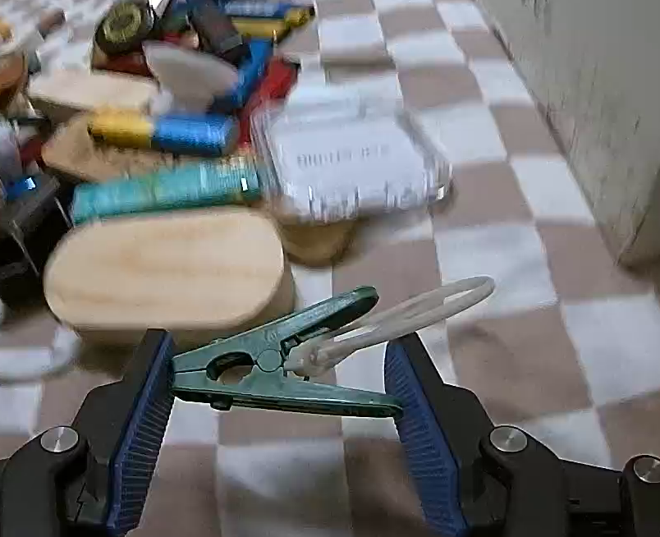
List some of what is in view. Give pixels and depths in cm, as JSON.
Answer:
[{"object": "green plastic clothes clamp", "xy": [278, 364], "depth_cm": 11.9}, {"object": "checked bedcover", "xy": [566, 331], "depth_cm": 15.1}, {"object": "white cardboard box", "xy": [648, 76], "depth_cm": 12.0}]

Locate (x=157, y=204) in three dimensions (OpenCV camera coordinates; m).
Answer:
(-0.070, -0.025, 0.196)

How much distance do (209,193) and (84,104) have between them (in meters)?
0.130

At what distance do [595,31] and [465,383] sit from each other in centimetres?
12.5

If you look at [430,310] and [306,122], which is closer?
[430,310]

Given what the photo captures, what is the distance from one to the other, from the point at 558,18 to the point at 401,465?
0.173 m

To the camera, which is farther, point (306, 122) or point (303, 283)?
point (306, 122)

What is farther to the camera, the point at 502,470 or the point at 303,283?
the point at 303,283

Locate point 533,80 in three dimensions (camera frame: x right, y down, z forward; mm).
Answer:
(102, -89, 223)

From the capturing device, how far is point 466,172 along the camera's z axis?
8.04 inches

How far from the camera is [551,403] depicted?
14.0 centimetres

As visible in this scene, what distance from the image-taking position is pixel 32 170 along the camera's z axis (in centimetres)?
26.8

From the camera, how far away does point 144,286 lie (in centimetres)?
16.3

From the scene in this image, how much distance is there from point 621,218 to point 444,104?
108mm

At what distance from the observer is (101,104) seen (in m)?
0.255

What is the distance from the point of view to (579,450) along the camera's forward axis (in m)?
0.131

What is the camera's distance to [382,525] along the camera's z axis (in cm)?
13.3

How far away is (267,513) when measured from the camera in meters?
0.139
